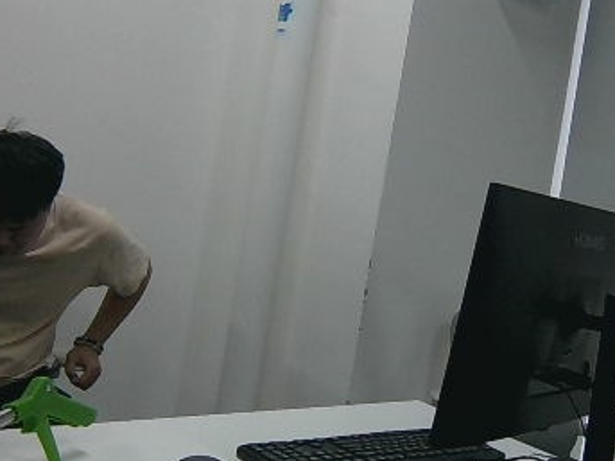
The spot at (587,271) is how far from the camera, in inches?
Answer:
~44.2 in
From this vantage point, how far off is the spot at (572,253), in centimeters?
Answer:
~108.2 cm
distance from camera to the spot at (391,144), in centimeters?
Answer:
~237.9 cm
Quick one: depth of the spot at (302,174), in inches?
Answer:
~103.3 in
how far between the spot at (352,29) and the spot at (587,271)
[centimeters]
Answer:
~157.0 cm
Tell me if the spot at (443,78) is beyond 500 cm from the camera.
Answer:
no
